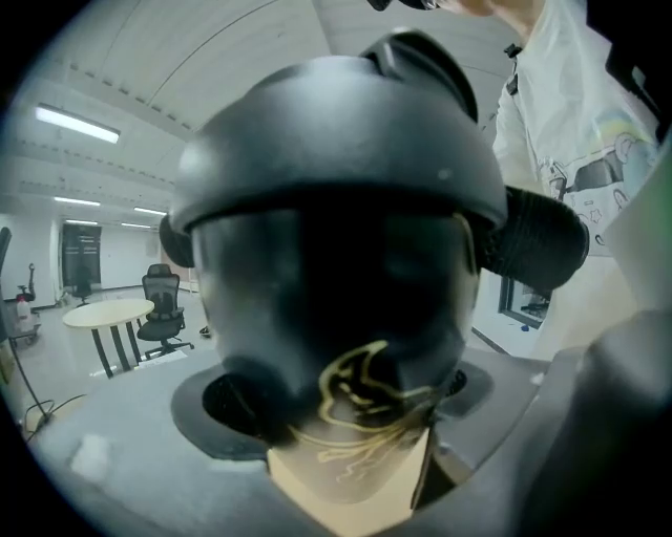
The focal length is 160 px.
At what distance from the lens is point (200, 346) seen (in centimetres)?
154.5

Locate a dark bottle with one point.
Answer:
(336,315)
